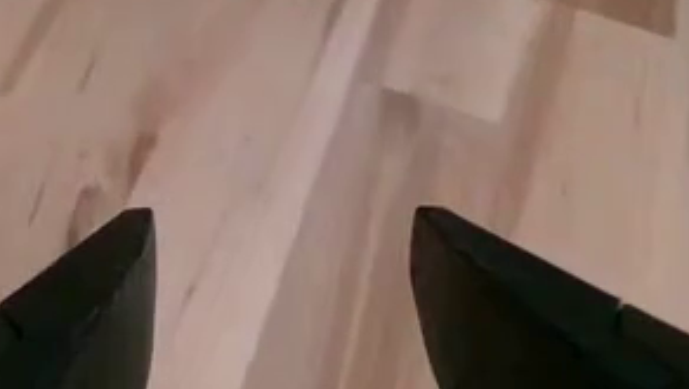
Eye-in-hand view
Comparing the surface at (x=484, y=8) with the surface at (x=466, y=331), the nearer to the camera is the surface at (x=466, y=331).
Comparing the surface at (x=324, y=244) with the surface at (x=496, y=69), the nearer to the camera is the surface at (x=324, y=244).
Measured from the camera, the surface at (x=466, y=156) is 0.216 m away.
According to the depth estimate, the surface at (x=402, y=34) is 0.230 m from the camera.
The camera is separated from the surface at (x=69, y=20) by 0.214 m.
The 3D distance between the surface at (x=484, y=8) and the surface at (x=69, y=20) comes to 0.126 m.
